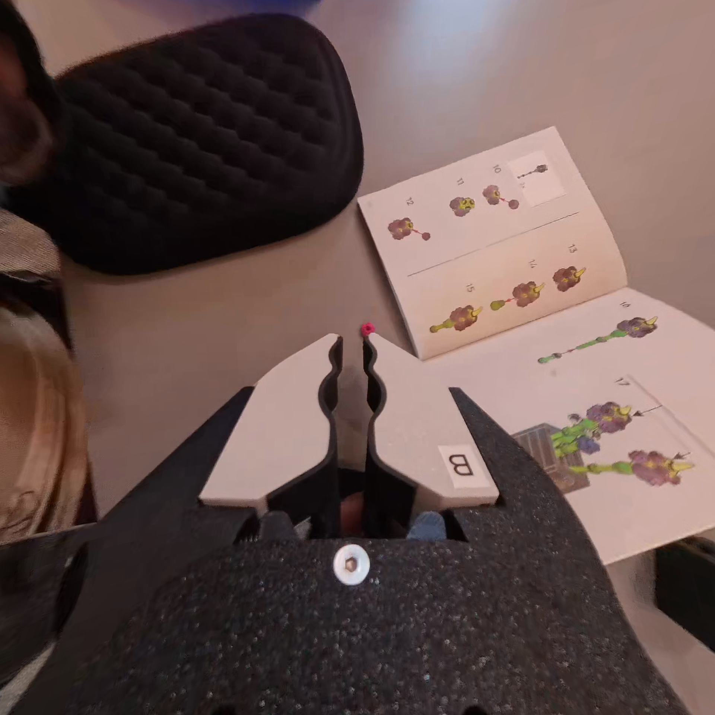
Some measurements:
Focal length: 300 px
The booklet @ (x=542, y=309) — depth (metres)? 0.159 metres
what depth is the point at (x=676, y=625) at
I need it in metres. 0.148 metres
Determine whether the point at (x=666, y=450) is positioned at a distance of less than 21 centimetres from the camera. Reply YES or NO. YES
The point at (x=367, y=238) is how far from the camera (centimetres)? 17.2 centimetres
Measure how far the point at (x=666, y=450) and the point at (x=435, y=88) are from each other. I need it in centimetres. 21.5 centimetres
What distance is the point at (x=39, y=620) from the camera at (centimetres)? 14.4 centimetres
